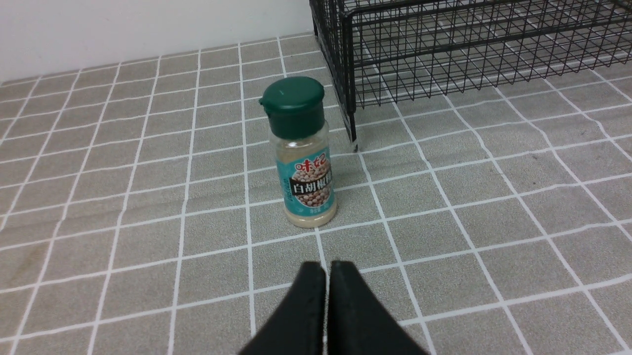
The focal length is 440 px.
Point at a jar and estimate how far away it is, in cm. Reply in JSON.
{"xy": [303, 158], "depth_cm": 27.2}
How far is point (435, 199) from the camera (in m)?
0.323
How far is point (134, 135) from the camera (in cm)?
42.5
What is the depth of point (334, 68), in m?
0.428
